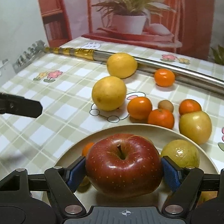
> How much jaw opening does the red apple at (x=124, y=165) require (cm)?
about 5.6 cm
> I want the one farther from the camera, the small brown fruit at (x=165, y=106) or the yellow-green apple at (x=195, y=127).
the small brown fruit
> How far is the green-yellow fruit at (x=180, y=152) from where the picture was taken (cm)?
about 17.1 cm
